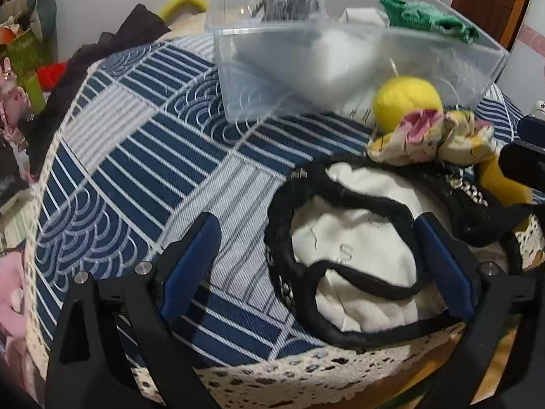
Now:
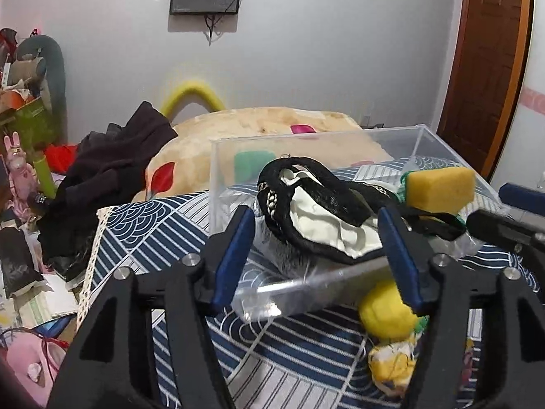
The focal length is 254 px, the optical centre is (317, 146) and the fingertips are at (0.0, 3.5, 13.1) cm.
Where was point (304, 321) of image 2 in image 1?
[299, 124]
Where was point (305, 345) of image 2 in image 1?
[298, 147]
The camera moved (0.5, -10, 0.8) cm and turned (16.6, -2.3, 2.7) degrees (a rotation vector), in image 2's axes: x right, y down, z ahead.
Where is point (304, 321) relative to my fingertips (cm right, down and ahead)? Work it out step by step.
Match in image 1: (299, 124)
Lens distortion: too large to triangulate
Depth ≈ 16.3 cm
Right of the camera ≈ -1.0 cm
Down from the camera ≈ 13.6 cm
From the fingertips = (right, down, depth) - fingertips = (-1.0, 13.6, 16.3) - (0.0, 3.5, 13.1) = (-1.0, 10.1, 3.2) cm
Between the fingers? no
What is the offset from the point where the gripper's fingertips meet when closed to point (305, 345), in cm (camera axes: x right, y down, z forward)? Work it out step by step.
Match in image 1: (298, 147)
Lens distortion: too large to triangulate
Depth ≈ 14.5 cm
Right of the camera ≈ -0.9 cm
Down from the camera ≈ 14.7 cm
From the fingertips = (right, down, depth) - fingertips = (-0.9, 14.7, 14.5) - (0.0, 3.5, 13.1) = (-0.9, 11.2, 1.4) cm
Between the fingers? no
